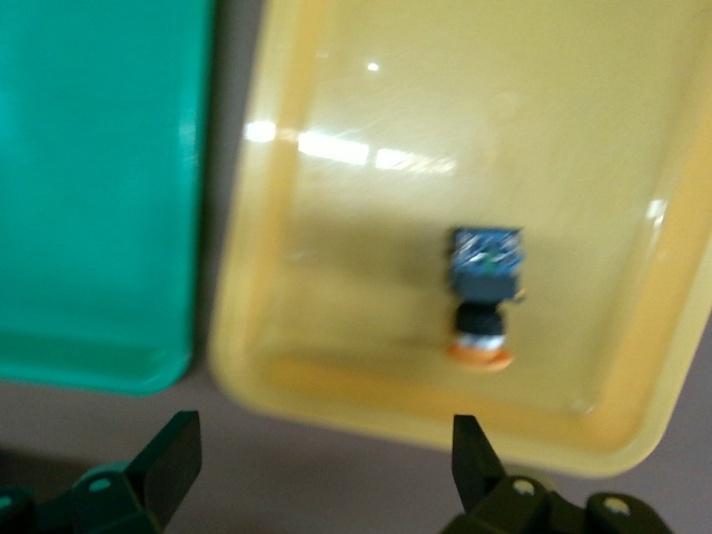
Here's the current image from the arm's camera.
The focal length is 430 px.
If a hand at the photo's centre reaches for the yellow-capped button at column 484, row 290, does it go left or right?
(A) right (B) left
A
Do you agree or disagree: the gripper isn't to the right of the yellow-capped button at column 484, row 290 in the wrist camera image.
(A) disagree (B) agree
B
